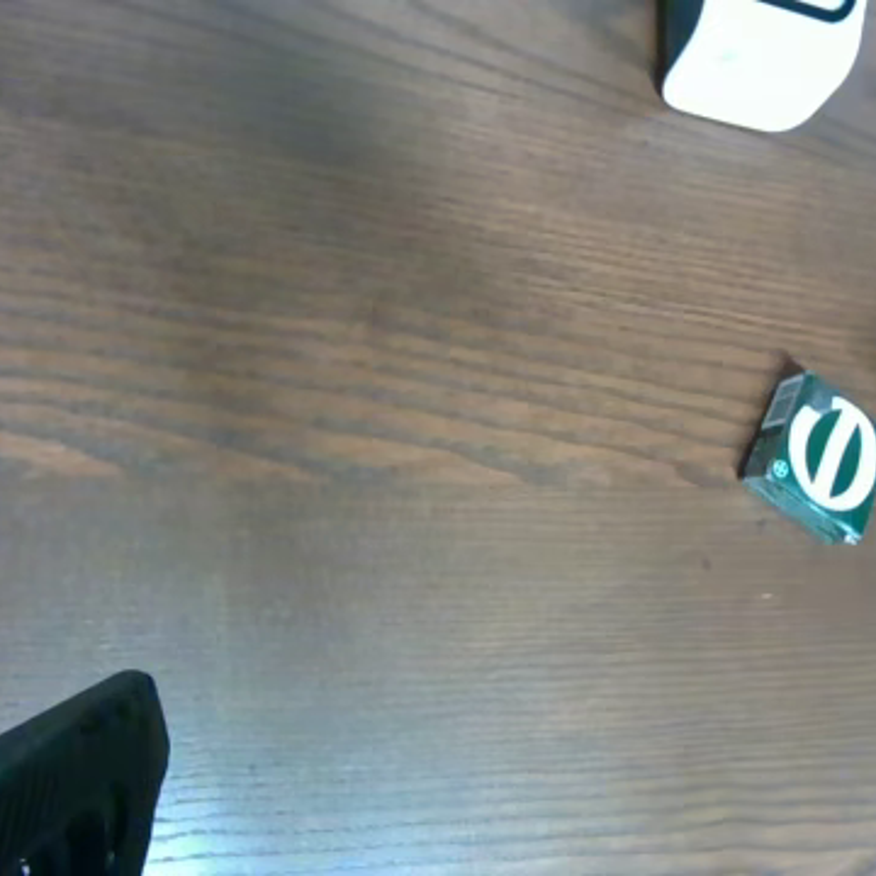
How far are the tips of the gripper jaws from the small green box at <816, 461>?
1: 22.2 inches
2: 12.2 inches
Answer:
2
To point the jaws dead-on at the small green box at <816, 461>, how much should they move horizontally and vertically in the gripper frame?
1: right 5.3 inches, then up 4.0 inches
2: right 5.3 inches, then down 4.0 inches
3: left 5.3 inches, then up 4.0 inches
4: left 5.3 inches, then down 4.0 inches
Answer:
2
